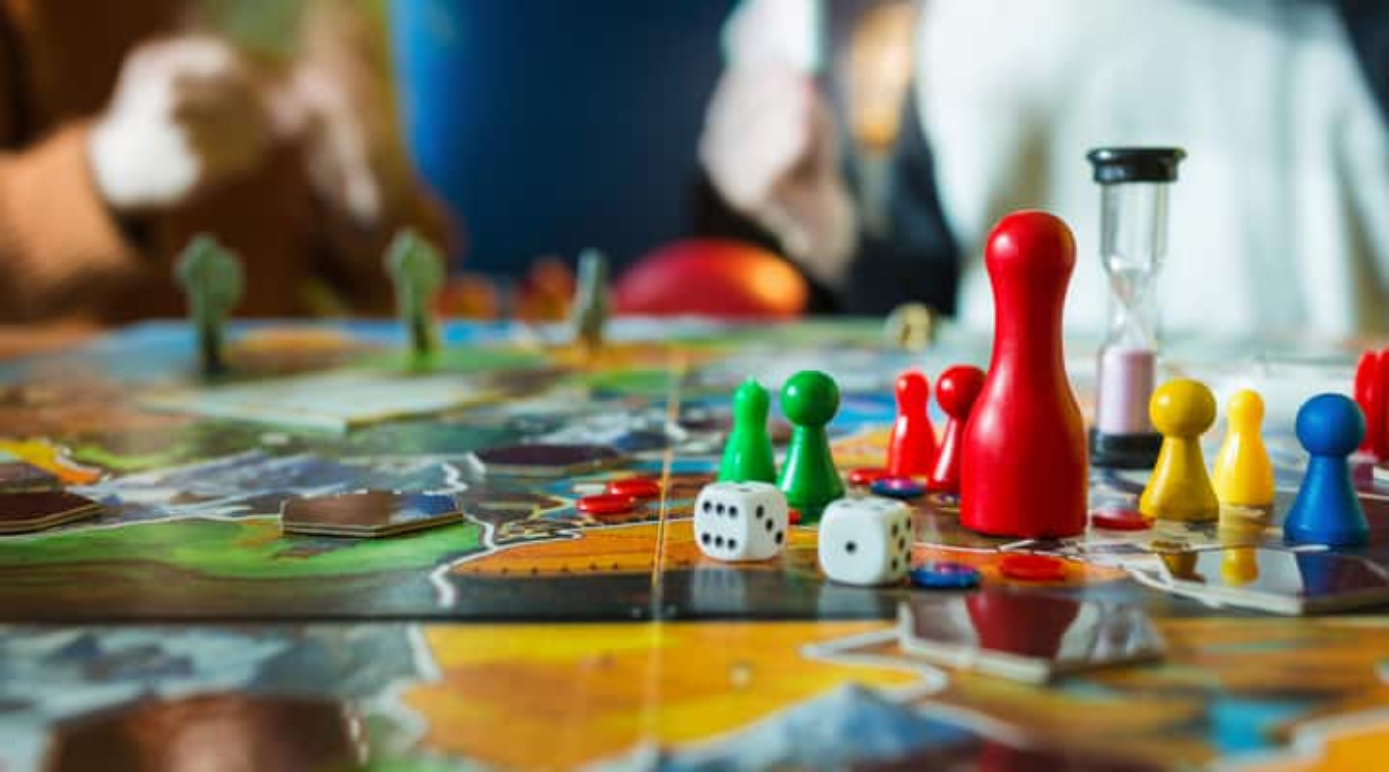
Comparing the tall red pawn at 1027,392 with the sand timer, the nearer to the camera is the tall red pawn.
Comparing the board game card at 330,398 with the blue game pawn at 1328,475, the nearer to the camera is the blue game pawn.
Comparing the green game pawn at 809,444 with point 205,271, the nearer to the camera is the green game pawn at 809,444.
Point 751,456 is at a depth of 380 mm.
The Euclidean distance from point 751,456 to the green game pawn at 809,444 measures 14 mm.
The camera sees point 1139,288 at a depth of 422 mm.
In this image, the depth of point 1141,446 is roughly 410 mm.
